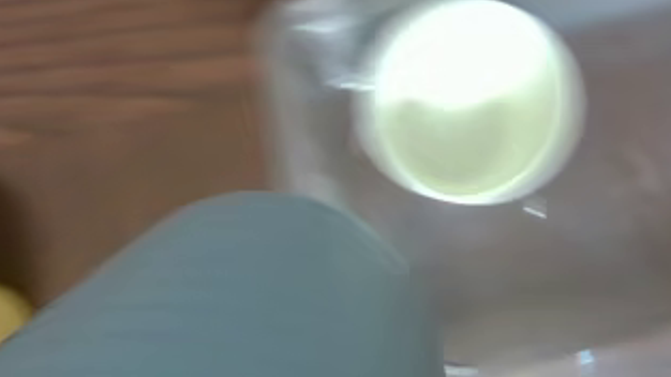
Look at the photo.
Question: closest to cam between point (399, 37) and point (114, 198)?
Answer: point (399, 37)

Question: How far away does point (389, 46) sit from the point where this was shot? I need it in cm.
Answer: 24.7

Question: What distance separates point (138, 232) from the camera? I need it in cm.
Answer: 35.8

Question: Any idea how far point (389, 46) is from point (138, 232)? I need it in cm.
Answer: 17.5

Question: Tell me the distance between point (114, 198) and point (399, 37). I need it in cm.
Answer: 18.1

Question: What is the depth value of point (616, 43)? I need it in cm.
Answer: 33.7

